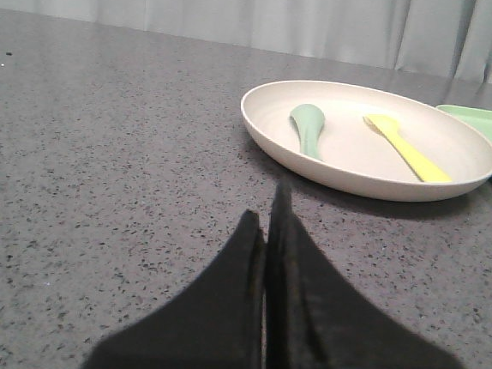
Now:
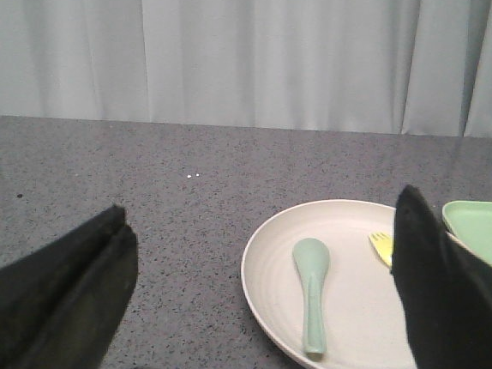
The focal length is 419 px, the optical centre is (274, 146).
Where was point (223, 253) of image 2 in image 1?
[219, 112]
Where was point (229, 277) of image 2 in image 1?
[225, 126]
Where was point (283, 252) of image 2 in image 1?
[279, 116]
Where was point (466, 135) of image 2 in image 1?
[457, 76]
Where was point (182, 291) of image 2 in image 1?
[177, 128]
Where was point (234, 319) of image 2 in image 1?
[230, 150]
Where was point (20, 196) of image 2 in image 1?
[9, 54]
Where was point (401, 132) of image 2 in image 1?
[395, 68]
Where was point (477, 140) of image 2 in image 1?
[467, 82]
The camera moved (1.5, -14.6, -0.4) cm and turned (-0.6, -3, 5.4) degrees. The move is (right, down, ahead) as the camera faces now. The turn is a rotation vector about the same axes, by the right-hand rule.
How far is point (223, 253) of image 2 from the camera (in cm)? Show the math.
In image 1: (219, 112)
Lens distortion: small
Corrected for the turn = (219, 112) rotated by (0.6, 3, -5.4) degrees = (238, 112)
Parallax in y = 112 − 253 = -141 px
Pixels from centre = 112 − 146 = -34 px
Depth = (focal length × move down − pixels from centre × move ahead) ÷ parallax = (419 × (-14.6) − (-34) × (-0.4)) ÷ (-141) = (-6117.4 − 13.6) ÷ (-141) = -6131 ÷ (-141) = 43.5 cm
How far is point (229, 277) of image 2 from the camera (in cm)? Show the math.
In image 1: (225, 126)
Lens distortion: small
Corrected for the turn = (225, 126) rotated by (0.6, 3, -5.4) degrees = (245, 125)
Parallax in y = 125 − 277 = -152 px
Pixels from centre = 125 − 146 = -21 px
Depth = (focal length × move down − pixels from centre × move ahead) ÷ parallax = (419 × (-14.6) − (-21) × (-0.4)) ÷ (-152) = (-6117.4 − 8.4) ÷ (-152) = -6125.8 ÷ (-152) = 40.3 cm
